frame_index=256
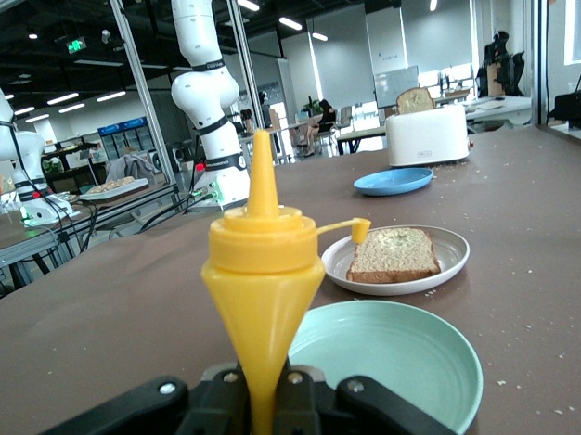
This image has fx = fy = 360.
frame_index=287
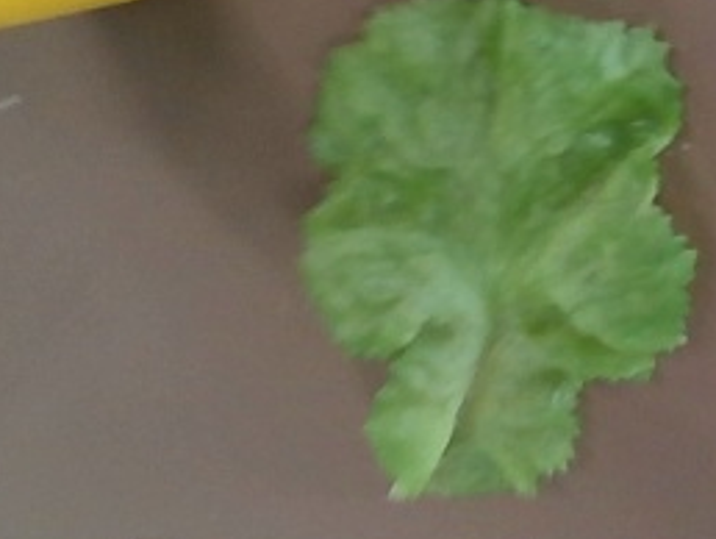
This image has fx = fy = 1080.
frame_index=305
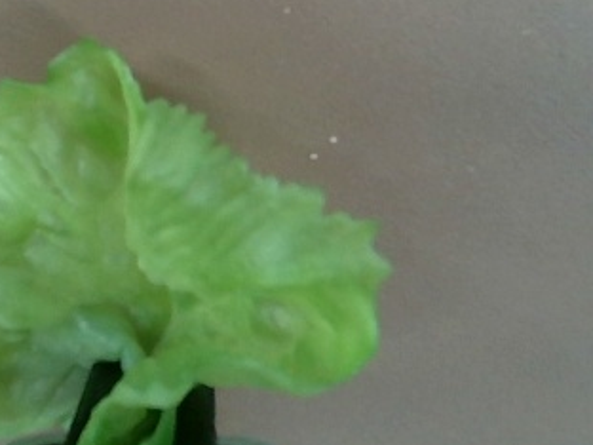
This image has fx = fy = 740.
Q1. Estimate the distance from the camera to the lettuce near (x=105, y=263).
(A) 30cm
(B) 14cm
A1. B

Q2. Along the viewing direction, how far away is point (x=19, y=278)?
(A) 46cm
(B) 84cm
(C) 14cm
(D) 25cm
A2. C

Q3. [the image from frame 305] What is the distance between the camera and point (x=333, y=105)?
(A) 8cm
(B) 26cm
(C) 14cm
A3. C

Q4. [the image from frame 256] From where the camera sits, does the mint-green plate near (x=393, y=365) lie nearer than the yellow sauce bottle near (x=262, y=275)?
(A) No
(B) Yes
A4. A

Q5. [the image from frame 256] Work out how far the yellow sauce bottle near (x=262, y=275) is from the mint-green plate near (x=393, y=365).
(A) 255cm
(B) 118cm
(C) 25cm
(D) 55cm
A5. C

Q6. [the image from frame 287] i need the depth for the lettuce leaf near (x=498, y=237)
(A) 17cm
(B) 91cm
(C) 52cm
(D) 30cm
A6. D

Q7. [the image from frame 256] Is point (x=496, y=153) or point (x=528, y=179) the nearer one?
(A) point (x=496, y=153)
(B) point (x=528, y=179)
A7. B

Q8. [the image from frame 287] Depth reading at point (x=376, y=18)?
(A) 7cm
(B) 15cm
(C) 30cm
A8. C

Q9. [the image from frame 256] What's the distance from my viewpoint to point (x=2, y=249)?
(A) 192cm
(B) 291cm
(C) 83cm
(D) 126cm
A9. D

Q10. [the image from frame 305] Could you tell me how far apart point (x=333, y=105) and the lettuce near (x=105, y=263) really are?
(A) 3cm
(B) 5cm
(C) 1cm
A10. B

